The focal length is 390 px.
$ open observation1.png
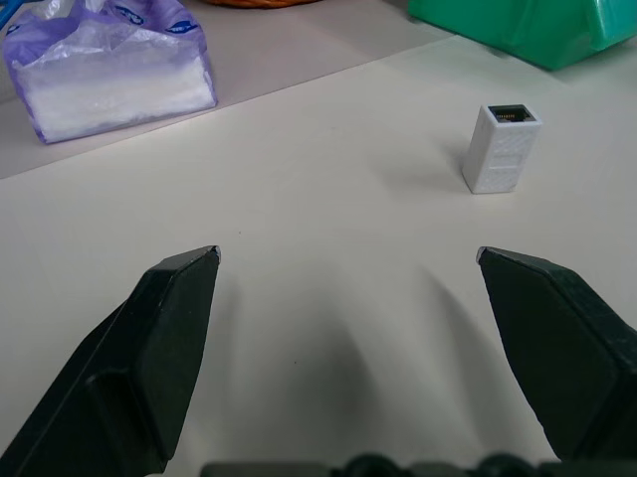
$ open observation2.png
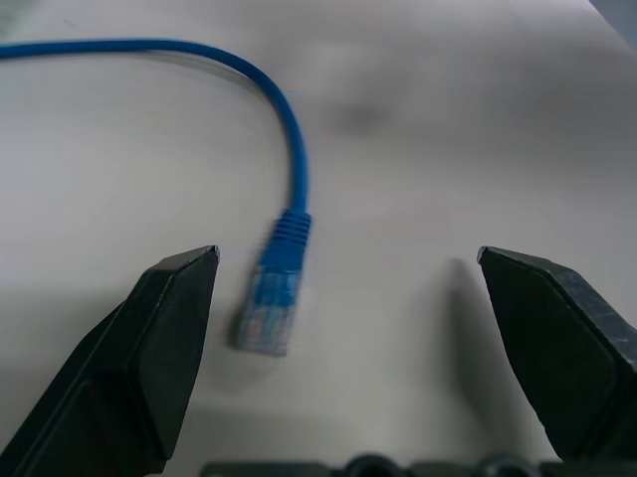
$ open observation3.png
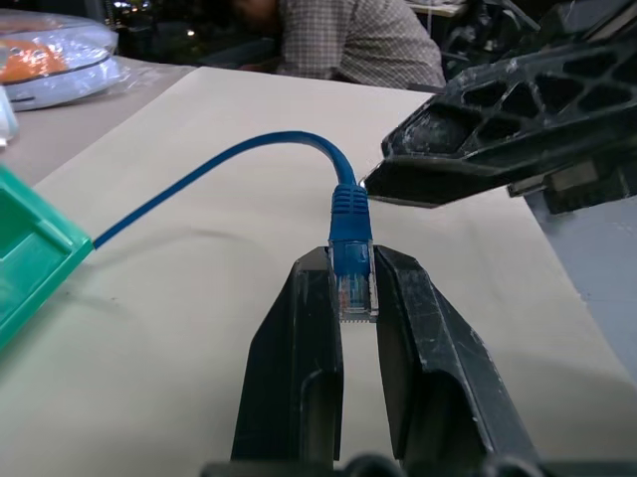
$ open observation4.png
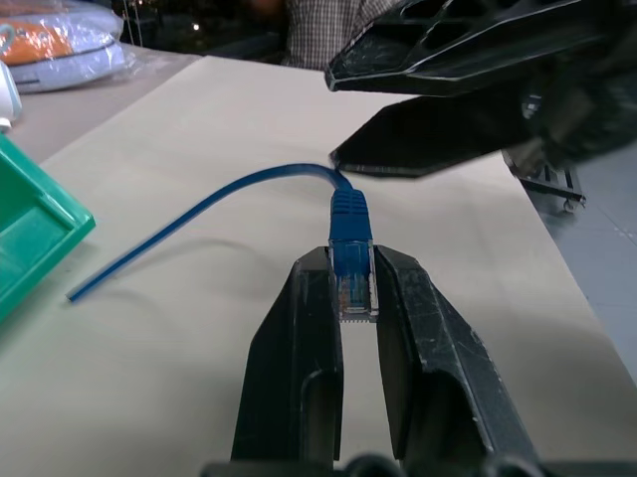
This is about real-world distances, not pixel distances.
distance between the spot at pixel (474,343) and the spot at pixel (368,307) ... 3 centimetres
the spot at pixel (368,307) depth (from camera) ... 9 centimetres
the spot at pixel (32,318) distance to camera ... 18 centimetres
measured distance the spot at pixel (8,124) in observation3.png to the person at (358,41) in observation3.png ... 83 centimetres
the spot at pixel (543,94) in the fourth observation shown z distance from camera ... 11 centimetres
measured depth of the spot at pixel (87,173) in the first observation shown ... 19 centimetres
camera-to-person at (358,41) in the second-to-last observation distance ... 95 centimetres
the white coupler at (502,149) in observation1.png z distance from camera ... 16 centimetres
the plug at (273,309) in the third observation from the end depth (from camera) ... 9 centimetres
